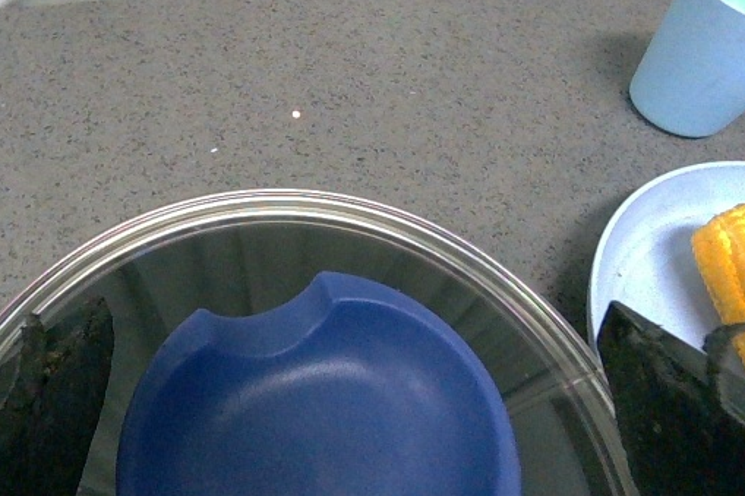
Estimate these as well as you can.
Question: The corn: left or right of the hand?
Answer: right

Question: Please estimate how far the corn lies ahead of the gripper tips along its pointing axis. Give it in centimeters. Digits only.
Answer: 12.6

